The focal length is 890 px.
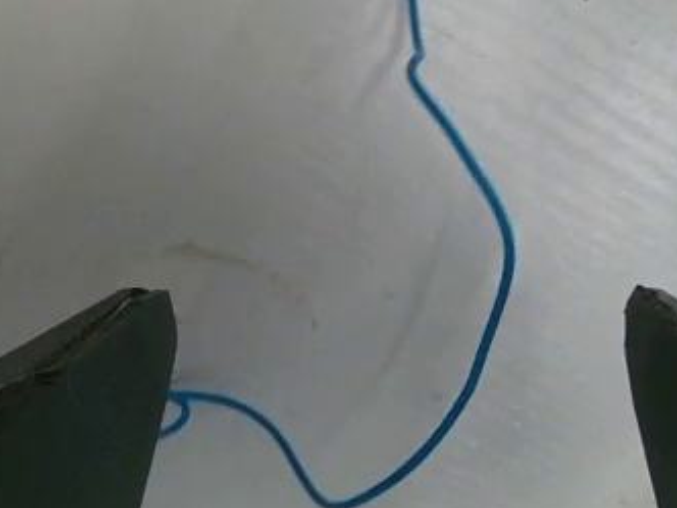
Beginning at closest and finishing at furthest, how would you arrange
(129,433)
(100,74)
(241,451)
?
1. (129,433)
2. (100,74)
3. (241,451)

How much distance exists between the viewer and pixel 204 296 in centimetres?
19.0

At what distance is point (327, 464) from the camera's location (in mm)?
201

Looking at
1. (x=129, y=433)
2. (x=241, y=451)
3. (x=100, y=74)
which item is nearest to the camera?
(x=129, y=433)

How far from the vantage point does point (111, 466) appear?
12.3cm

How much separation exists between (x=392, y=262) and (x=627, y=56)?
0.215ft

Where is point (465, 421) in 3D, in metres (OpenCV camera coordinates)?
(0.029, 0.037, 0.199)

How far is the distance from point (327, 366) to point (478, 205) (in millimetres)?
48

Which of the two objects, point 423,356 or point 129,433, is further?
point 423,356

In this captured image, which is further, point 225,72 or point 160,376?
point 225,72

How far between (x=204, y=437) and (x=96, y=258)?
0.046 meters

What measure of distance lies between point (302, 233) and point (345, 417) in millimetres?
43

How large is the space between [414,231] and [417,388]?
0.036m

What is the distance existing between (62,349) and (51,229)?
0.078 meters

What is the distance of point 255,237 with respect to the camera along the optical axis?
187 mm

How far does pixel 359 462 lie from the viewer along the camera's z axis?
201mm

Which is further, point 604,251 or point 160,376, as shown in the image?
point 604,251

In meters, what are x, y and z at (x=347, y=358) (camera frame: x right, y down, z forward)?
(0.002, 0.022, 0.195)

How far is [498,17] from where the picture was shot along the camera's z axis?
176mm

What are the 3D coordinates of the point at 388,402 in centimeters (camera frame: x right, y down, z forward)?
(1.1, 3.3, 19.8)

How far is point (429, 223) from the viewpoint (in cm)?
18.7

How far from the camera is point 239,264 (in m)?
0.188

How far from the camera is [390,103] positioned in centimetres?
18.0
